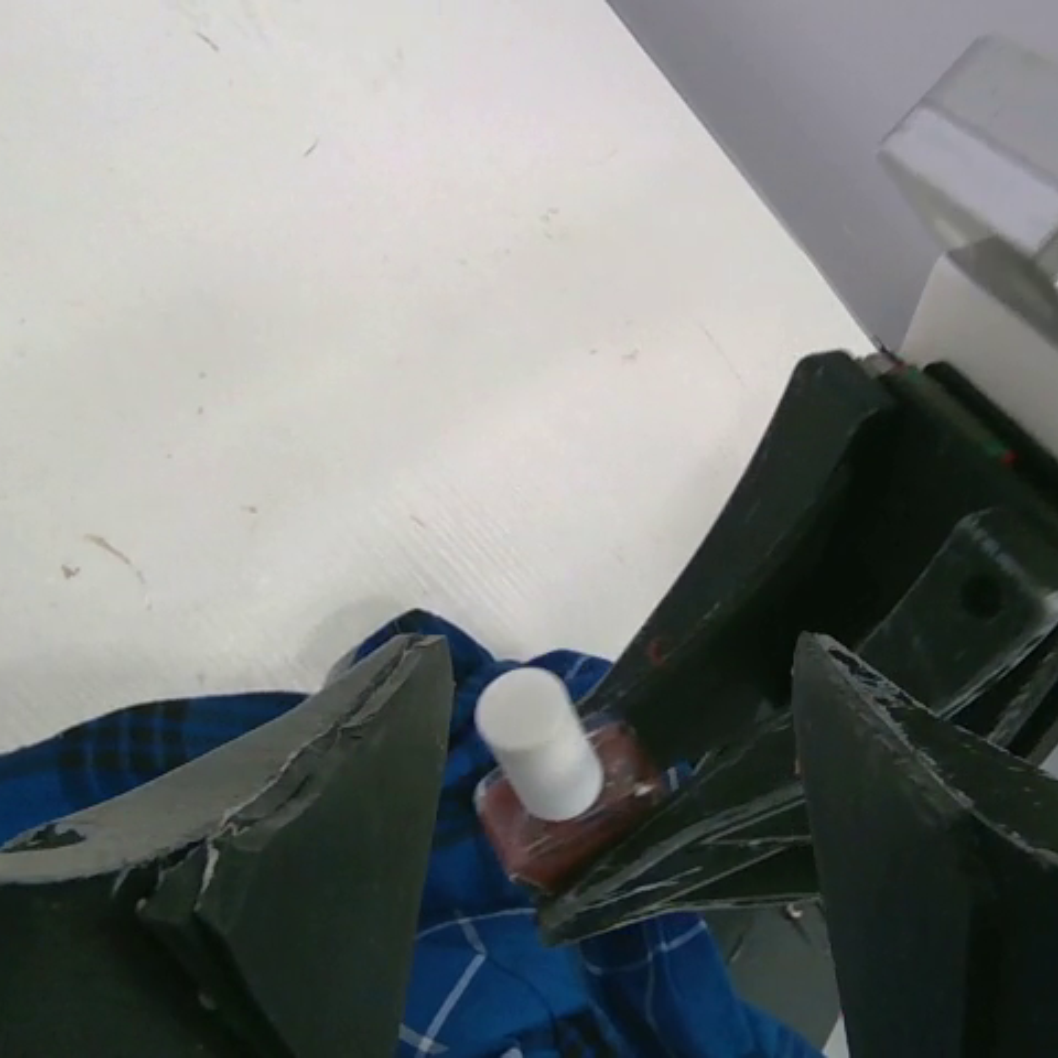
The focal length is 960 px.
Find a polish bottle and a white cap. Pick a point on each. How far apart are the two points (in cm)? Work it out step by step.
Polish bottle: pixel (574, 787), depth ≈ 17.4 cm
White cap: pixel (530, 726), depth ≈ 16.0 cm
Difference across the image ≈ 1.5 cm
Depth difference = 17.4 - 16.0 = 1.4 cm
Total distance = √(difference across the image² + depth difference²) = √(1.5² + 1.4²) = 2.1 cm
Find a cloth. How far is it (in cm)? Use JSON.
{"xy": [627, 992], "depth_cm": 34.4}
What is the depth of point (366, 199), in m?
0.481
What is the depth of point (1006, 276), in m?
0.151
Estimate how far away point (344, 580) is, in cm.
40.6
